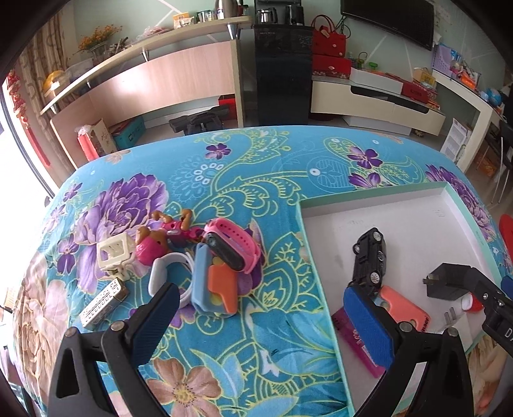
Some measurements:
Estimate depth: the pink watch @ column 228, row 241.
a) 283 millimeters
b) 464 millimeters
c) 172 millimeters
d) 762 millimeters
c

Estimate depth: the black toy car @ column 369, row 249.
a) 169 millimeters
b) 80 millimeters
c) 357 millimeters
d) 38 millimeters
a

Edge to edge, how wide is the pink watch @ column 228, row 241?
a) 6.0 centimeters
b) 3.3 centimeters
a

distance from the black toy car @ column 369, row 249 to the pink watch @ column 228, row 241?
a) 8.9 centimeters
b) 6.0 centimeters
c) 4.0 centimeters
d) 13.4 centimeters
d

